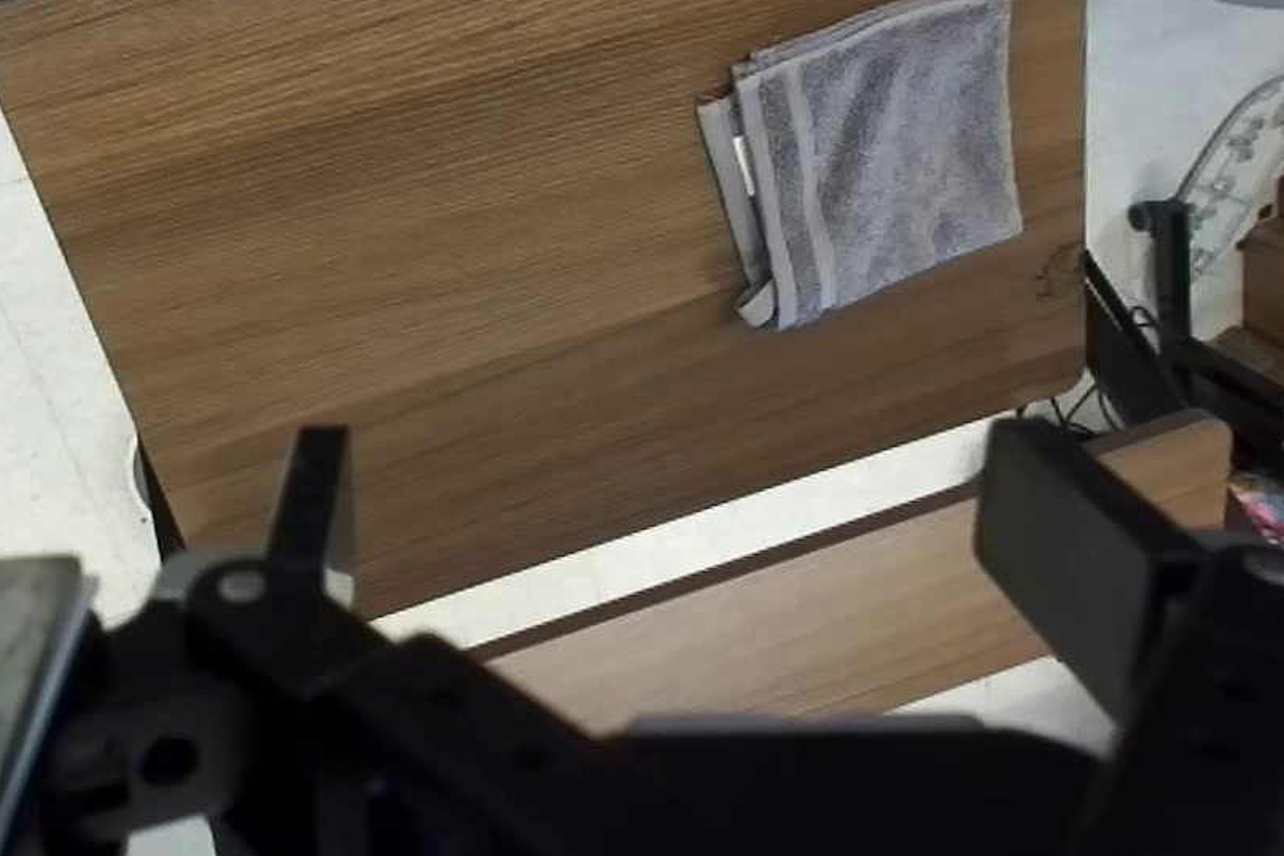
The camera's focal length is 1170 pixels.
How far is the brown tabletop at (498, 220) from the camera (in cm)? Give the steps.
Real size: about 65.6 cm
Opposite edges: (98, 333), (1082, 57)
Apparent size = sqrt((1082 - 98)^2 + (333 - 57)^2) = 1022 px
Depth = focal length * real size / apparent size = 1170 * 65.6 / 1022 = 75.1 cm
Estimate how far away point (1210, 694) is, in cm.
9.1
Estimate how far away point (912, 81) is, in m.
0.74
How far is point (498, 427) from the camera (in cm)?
78.2
